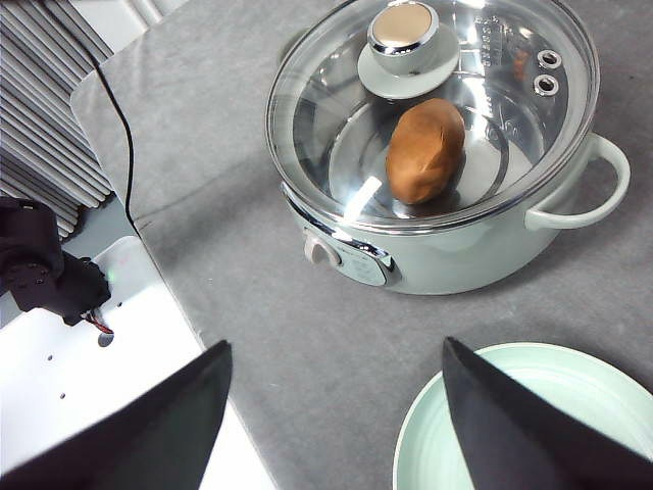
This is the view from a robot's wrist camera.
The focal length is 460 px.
What's the depth of the point at <495, 304> in this frame? In meters, please. A rough figure will do. 0.39 meters
The point at <601, 149> — depth? In meters, please. A rough figure will do. 0.30 meters
How far does the camera sit from the point at <515, 19>? In meters, please. A rough figure will do. 0.36 meters
How far does the point at <611, 43> lie from the point of view of this shot? In meters, please. A rough figure will do. 0.47 meters
How far does the camera sit from the point at <63, 139>? In meters, please. A rough figure will do. 1.42 meters
Please estimate how far the point at <63, 139> lies from the point at <515, 19>. In meters, please. A rough figure will do. 1.45 meters
depth of the point at <361, 338>
In meters, please. A rough figure will do. 0.41 meters
From the camera, how far is the point at <445, 35>? In meters, please. A rough figure will do. 0.31 meters
